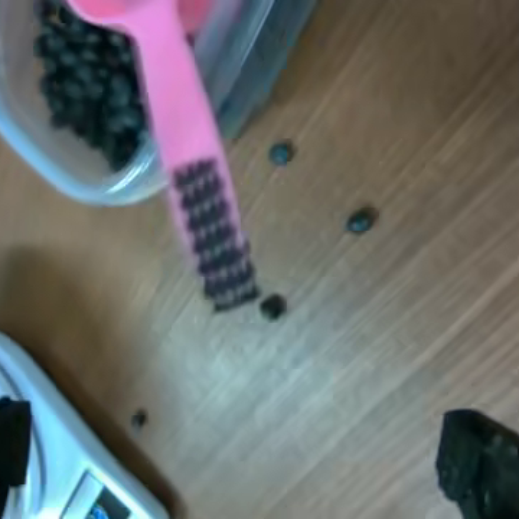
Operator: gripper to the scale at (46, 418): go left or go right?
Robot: left
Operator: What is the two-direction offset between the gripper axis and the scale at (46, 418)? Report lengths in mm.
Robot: left by 122; down by 145
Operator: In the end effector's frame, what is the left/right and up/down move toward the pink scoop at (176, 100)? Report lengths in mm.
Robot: left by 16; up by 58
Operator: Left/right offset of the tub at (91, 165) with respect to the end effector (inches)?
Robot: left by 2
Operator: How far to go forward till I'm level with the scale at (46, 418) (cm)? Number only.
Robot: 15
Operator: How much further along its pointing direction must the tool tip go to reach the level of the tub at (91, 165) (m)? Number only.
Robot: 0.11
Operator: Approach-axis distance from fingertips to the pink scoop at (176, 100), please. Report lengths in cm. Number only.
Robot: 6
